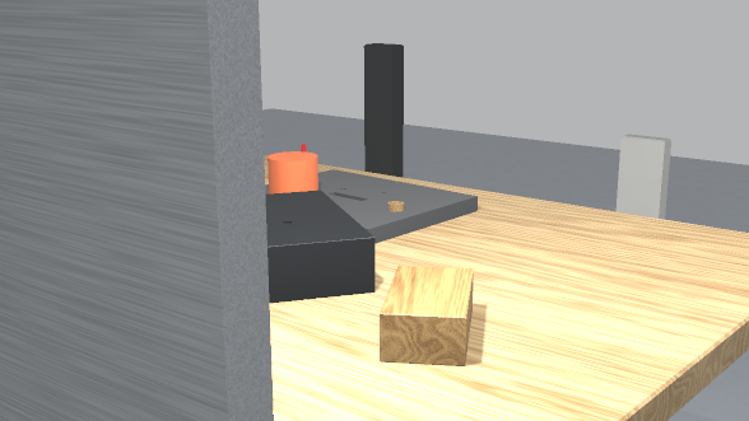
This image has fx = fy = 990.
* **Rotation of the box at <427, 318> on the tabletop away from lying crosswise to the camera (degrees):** 82 deg
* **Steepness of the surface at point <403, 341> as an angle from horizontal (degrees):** 90 deg
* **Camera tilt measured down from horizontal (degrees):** 14 deg
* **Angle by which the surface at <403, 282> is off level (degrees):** 0 deg
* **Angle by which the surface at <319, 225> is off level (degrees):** 0 deg
